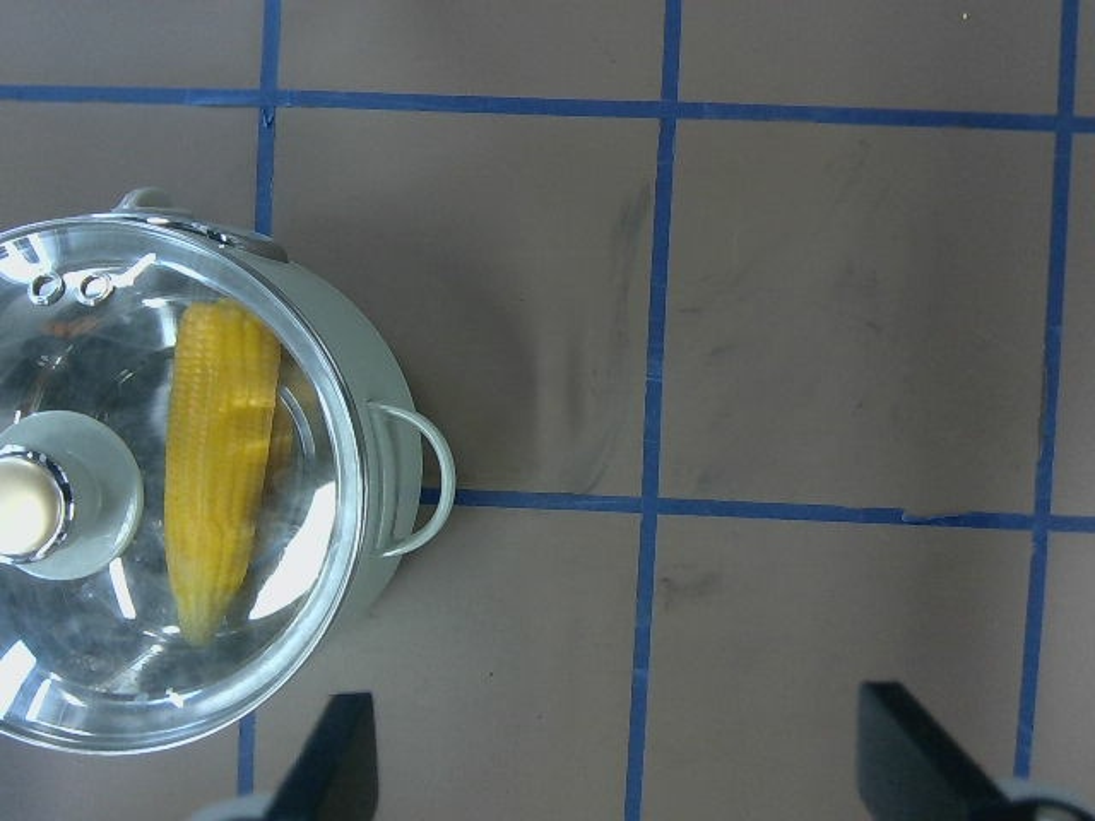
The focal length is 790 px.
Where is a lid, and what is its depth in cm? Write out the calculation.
Pixel: (101, 683)
Edge pixels: (183, 221), (183, 739)
Span in the image = 739 - 221 = 518 px
Physical span ≈ 24.4 cm
Depth = focal length × physical span / span in the image = 790 × 24.4 / 518 = 37.2 cm
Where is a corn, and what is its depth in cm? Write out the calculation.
Pixel: (223, 479)
Edge pixels: (167, 468), (264, 477)
Span in the image = √((264 - 167)² + (477 - 468)²) = 97 px
Physical span ≈ 4.7 cm
Depth = focal length × physical span / span in the image = 790 × 4.7 / 97 = 38.3 cm
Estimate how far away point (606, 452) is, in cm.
48.0
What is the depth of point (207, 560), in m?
0.396
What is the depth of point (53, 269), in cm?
36.1
